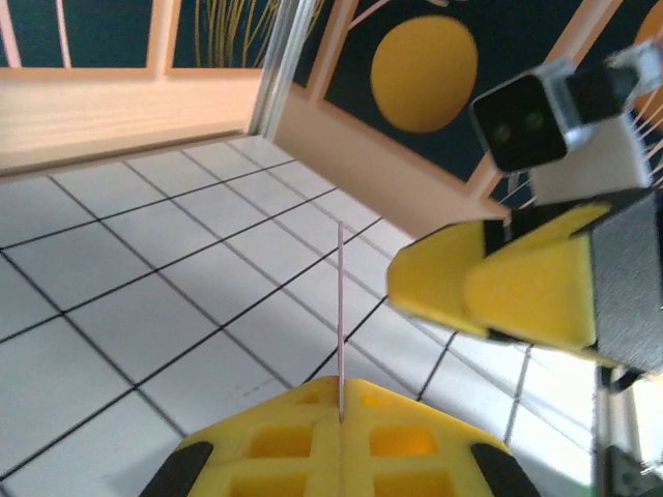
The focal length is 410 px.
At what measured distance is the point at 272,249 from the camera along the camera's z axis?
0.546m

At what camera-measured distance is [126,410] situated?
32.1cm

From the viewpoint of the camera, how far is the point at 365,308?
1.713 ft

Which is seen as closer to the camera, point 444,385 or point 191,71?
point 444,385

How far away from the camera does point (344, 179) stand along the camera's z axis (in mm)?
797

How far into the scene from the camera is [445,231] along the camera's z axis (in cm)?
20.0

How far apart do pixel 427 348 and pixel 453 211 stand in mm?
296

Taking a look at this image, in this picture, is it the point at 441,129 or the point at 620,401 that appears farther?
the point at 441,129

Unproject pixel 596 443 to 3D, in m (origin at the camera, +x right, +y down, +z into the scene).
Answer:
(0.320, 0.231, 0.486)

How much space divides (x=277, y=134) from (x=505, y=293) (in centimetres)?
77.7

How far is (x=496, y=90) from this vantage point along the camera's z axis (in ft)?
0.618

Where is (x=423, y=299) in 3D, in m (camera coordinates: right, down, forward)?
(0.041, 0.021, 0.180)

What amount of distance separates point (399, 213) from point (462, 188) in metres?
0.123

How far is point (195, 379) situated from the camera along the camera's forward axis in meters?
0.363

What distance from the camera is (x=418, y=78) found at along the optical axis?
2.216ft

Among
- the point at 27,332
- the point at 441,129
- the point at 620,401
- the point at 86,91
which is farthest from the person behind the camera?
the point at 441,129

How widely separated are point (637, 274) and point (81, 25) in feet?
1.897
